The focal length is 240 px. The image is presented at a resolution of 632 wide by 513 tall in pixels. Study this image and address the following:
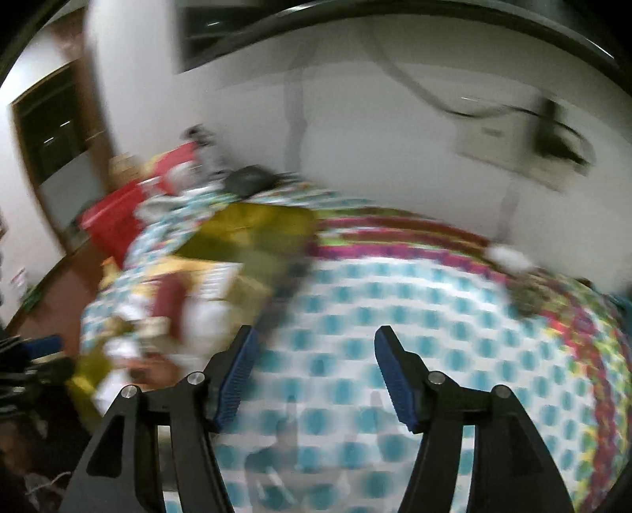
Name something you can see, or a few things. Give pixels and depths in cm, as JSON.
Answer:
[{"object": "tray", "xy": [252, 228], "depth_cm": 35.2}, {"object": "red box", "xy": [168, 295], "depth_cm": 18.3}]

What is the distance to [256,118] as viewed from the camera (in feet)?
1.402

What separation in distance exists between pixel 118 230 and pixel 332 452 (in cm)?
54.8

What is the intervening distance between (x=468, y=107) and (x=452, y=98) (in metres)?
0.024

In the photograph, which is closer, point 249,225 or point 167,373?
point 167,373

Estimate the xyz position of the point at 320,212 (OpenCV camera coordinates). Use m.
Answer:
(0.008, -0.089, 0.384)

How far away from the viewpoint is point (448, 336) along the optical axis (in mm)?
204

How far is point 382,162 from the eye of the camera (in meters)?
0.346

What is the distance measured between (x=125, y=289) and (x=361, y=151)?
1.428ft

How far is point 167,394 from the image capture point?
63mm

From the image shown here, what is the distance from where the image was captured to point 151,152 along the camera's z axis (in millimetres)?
840

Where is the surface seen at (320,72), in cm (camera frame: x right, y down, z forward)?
(0.8, -31.0, 29.5)

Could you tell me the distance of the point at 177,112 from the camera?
55.7 cm

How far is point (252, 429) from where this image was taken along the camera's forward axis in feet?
0.527

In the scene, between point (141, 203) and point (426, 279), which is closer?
point (426, 279)

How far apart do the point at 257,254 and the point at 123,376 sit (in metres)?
0.220

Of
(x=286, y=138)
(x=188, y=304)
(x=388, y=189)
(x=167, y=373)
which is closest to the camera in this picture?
(x=167, y=373)

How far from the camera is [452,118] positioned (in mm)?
236
